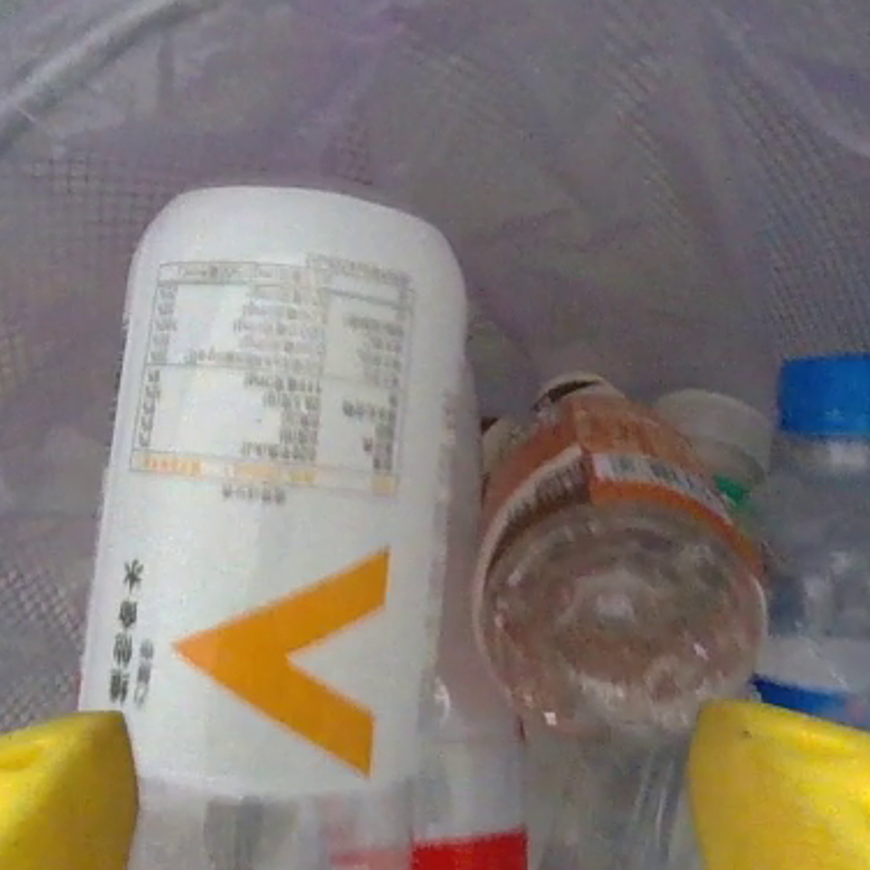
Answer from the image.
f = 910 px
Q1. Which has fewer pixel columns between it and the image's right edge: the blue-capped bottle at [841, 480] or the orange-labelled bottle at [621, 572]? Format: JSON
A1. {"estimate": "the blue-capped bottle"}

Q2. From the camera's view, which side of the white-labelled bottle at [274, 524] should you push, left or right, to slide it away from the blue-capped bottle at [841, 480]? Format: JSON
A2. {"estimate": "right"}

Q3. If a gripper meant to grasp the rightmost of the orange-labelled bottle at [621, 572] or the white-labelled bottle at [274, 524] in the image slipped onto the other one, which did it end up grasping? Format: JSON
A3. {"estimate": "the white-labelled bottle"}

